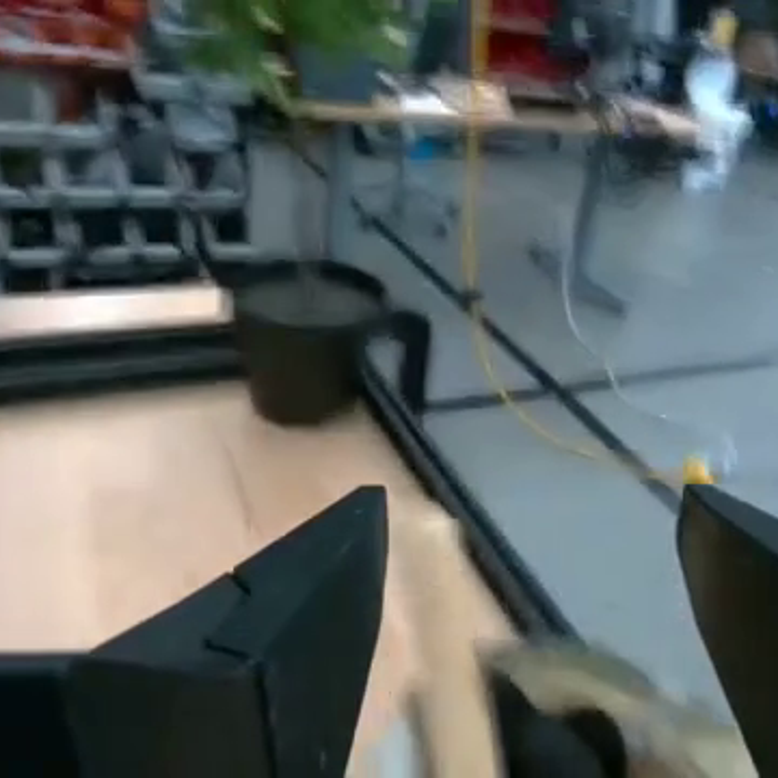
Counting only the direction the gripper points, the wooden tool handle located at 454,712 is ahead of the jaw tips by 4.8 centimetres.
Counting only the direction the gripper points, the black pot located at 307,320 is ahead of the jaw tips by 36.8 centimetres.
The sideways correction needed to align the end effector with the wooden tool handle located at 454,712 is 1.3 centimetres left.
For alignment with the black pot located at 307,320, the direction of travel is left.
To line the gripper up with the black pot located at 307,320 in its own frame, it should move 11.7 centimetres left and 6.6 centimetres down.
